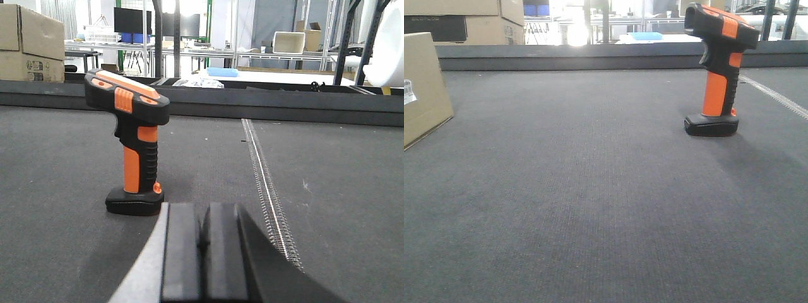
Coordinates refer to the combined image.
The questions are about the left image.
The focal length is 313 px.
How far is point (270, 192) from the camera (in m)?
0.500
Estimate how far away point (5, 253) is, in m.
0.344
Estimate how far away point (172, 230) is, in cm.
10.2
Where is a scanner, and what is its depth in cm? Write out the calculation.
Location: (133, 145)
Edge pixels: (126, 78), (126, 214)
Apparent size = 214 - 78 = 136 px
True size: about 17.9 cm
Depth = focal length * true size / apparent size = 313 * 17.9 / 136 = 41.2 cm
